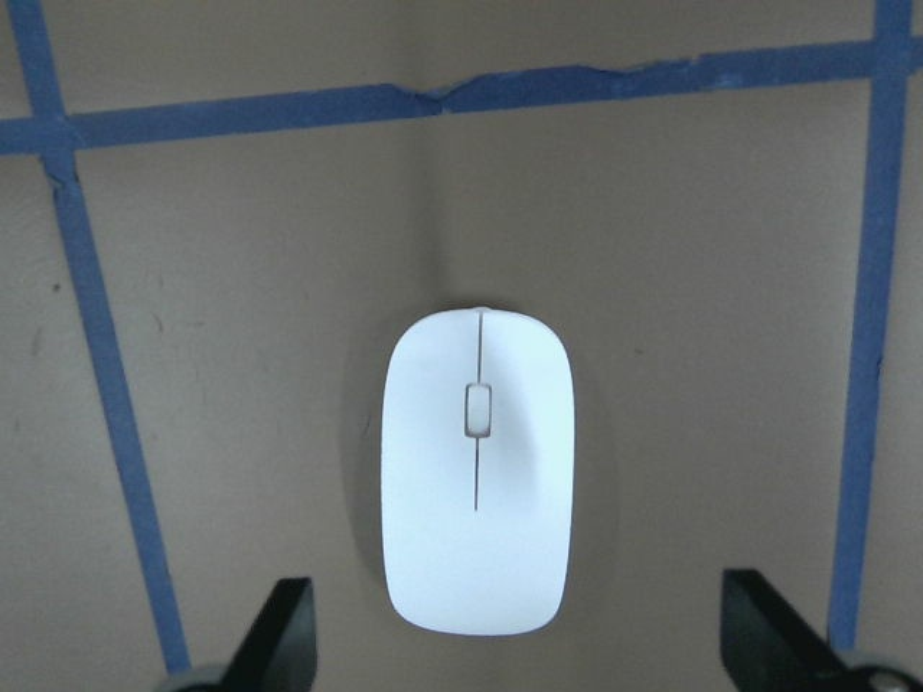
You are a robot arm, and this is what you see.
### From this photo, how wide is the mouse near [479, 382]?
About 5.9 cm.

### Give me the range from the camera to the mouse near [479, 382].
The depth is 20.1 cm.

